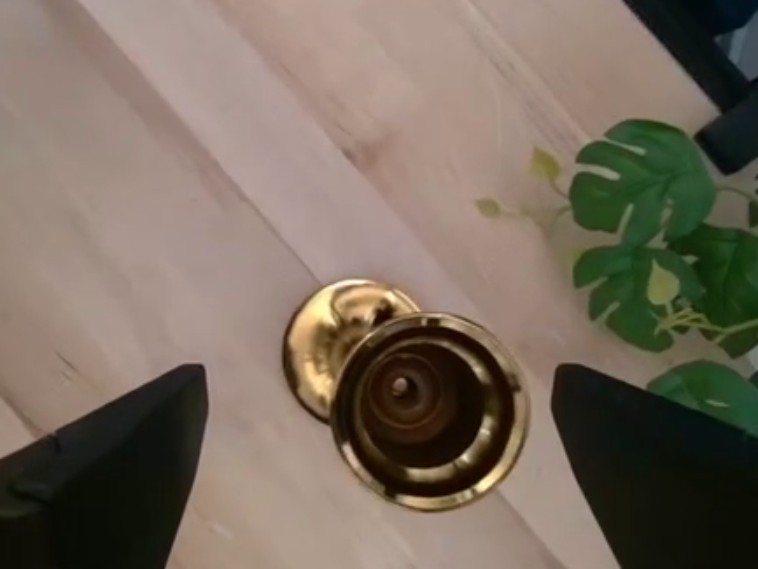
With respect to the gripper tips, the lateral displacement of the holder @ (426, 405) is 8 millimetres right.
